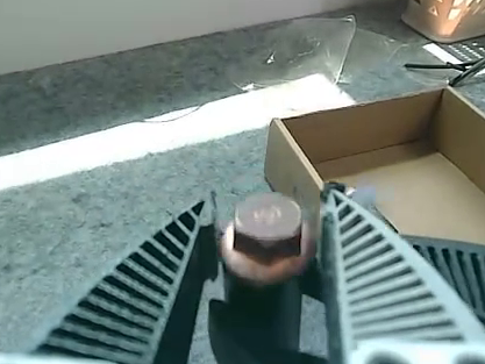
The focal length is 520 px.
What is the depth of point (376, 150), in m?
0.414
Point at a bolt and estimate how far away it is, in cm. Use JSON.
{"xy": [266, 219], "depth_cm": 11.8}
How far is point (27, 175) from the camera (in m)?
0.366
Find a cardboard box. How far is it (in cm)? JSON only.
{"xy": [450, 178], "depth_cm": 39.4}
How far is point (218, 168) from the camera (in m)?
0.386
